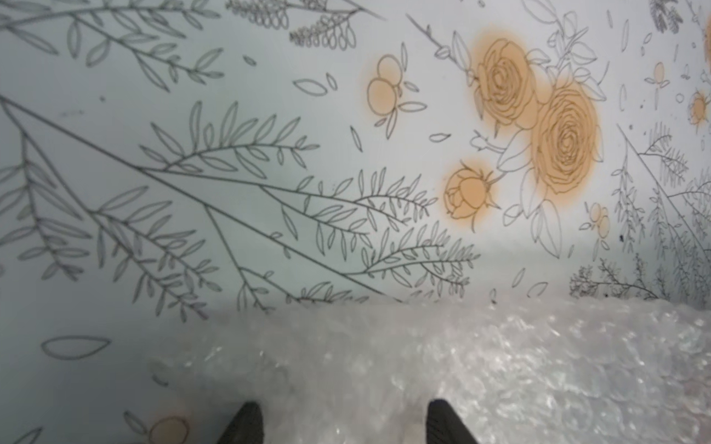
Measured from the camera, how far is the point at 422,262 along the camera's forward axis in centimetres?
12.1

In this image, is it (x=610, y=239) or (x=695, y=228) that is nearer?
(x=610, y=239)

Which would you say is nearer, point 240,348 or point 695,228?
point 240,348

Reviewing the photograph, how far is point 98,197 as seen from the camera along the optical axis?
0.243 feet

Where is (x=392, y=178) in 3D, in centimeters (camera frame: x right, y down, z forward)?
(1.1, -1.2, 11.1)

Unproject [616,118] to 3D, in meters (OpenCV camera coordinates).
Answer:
(0.115, -0.043, 0.168)

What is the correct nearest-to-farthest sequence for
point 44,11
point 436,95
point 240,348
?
1. point 44,11
2. point 240,348
3. point 436,95

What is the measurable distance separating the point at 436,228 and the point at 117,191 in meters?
0.090

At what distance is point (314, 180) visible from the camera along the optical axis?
9.8 centimetres

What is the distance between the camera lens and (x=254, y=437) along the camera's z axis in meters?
0.087

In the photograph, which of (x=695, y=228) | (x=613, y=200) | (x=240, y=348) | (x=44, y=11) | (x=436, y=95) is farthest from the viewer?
(x=695, y=228)

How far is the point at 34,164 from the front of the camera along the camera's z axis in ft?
0.224

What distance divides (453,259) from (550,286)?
5.8 cm

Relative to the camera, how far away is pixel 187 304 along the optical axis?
86mm

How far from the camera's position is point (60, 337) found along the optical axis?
0.242 ft

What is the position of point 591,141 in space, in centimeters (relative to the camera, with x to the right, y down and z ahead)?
(9.9, -3.2, 16.0)

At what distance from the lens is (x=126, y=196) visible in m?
0.077

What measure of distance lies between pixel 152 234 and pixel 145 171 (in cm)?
1.3

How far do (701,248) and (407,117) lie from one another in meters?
0.229

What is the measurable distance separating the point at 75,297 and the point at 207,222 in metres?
0.029

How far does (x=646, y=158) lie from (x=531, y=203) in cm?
8.6

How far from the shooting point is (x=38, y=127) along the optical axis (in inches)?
2.66

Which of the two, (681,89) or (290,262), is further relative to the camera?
(681,89)
